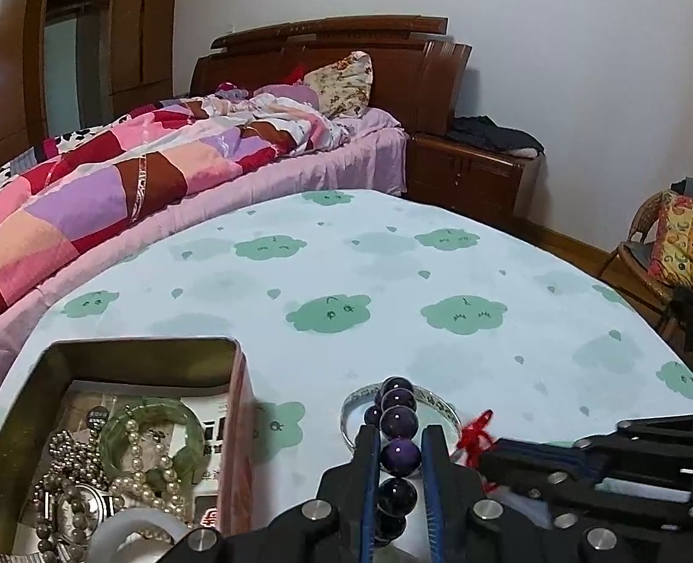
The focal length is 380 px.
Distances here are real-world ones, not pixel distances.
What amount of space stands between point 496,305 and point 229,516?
253 millimetres

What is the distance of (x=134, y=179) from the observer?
31.83 inches

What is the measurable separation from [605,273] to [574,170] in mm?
758

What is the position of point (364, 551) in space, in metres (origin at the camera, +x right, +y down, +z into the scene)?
(0.002, 0.056, 0.064)

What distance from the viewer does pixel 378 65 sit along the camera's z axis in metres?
1.609

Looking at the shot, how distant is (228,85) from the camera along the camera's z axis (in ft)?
6.860

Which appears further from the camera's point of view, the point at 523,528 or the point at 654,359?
the point at 654,359

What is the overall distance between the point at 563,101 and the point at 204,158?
1.502m

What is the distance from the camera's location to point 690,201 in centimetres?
77.2

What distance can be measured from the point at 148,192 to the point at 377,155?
0.897 metres

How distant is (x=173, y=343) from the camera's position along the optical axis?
199mm

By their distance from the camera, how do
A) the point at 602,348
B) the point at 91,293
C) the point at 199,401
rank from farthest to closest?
the point at 91,293
the point at 602,348
the point at 199,401

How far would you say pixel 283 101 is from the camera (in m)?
1.380

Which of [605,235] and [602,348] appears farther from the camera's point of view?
[605,235]

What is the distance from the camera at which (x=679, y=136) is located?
1.090 meters

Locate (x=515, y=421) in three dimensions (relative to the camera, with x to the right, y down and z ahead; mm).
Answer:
(101, 83, 198)

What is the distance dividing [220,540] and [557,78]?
1.894m

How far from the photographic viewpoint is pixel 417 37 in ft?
5.094

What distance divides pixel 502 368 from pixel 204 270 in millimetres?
268

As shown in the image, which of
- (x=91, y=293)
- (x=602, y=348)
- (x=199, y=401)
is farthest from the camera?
(x=91, y=293)

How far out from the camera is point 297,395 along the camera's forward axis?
22.2 cm

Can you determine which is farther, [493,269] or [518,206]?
[518,206]

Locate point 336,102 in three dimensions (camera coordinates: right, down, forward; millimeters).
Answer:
(-68, -807, 1559)
